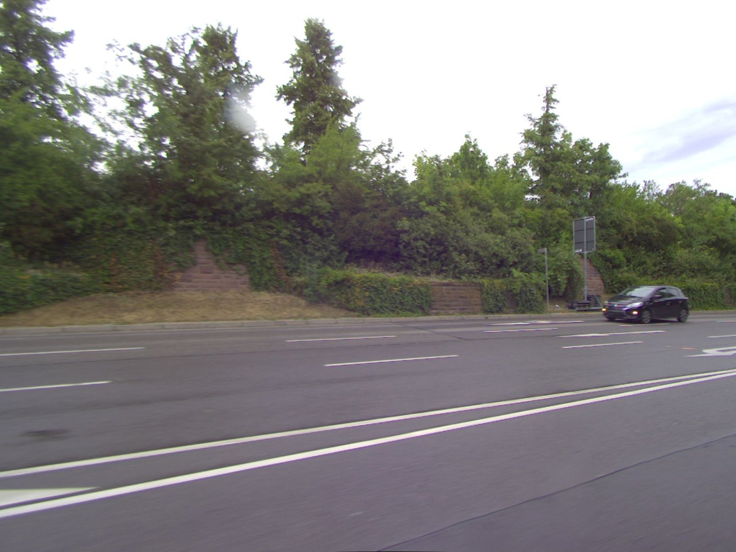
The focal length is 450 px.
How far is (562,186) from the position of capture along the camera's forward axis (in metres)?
25.7

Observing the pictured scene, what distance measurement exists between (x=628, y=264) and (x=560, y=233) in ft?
17.2

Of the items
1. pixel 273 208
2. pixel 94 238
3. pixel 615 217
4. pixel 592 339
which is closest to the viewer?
pixel 592 339

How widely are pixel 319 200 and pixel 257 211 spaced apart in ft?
7.76

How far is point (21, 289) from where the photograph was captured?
1299 centimetres

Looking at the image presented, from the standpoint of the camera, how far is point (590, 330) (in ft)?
45.9

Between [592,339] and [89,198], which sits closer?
[592,339]

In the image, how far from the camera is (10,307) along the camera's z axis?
12.6 m

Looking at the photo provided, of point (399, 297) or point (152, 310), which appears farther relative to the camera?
point (399, 297)

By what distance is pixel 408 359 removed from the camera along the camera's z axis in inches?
347

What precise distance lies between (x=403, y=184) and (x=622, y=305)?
10.3 metres

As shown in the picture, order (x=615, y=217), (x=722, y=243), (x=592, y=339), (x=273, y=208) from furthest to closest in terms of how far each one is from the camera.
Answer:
1. (x=722, y=243)
2. (x=615, y=217)
3. (x=273, y=208)
4. (x=592, y=339)

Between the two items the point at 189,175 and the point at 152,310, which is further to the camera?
the point at 189,175

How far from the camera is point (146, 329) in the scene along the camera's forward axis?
1271 cm

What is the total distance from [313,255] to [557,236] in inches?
535

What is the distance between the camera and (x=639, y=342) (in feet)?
36.9

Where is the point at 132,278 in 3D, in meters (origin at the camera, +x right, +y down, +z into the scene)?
(-7.75, 0.10, 15.42)

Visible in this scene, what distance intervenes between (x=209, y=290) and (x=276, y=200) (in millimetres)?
4100

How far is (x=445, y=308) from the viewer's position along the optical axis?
58.3 feet

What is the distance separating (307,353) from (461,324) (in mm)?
6993

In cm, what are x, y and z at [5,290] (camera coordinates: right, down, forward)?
(-957, 37, 1257)

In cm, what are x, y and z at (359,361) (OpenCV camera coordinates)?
(-14, 152, 842)

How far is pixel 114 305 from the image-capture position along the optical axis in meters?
14.2
